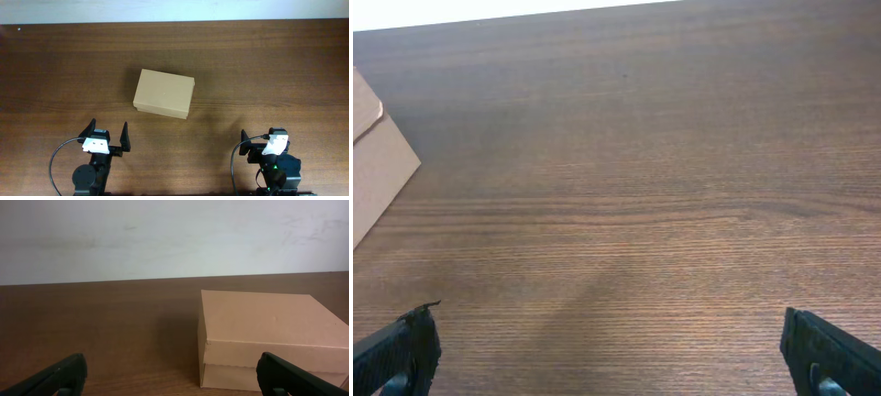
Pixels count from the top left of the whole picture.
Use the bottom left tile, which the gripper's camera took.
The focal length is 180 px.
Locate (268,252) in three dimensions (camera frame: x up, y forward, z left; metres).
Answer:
(0.167, 0.639, -0.338)

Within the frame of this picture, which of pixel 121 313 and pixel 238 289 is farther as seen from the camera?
pixel 238 289

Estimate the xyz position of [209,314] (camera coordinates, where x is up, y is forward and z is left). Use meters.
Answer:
(-0.025, 0.263, -0.051)

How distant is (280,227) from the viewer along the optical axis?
59.8 cm

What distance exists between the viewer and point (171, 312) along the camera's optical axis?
0.448m

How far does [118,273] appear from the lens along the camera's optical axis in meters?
0.609

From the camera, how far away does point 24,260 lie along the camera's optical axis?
0.551 meters

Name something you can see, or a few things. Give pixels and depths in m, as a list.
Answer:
- pale wall [163, 233]: 0.563 m

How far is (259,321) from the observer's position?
0.250 metres

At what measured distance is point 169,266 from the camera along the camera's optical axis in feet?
2.032

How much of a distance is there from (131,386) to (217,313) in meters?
0.173

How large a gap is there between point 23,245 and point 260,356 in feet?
2.250

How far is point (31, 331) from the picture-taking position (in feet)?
1.234

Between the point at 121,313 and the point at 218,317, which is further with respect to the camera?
the point at 121,313

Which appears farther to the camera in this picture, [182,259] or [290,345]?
[182,259]

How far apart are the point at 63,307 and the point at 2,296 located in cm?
21.6

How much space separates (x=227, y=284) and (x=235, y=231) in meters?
0.178

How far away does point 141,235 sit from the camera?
1.835 feet
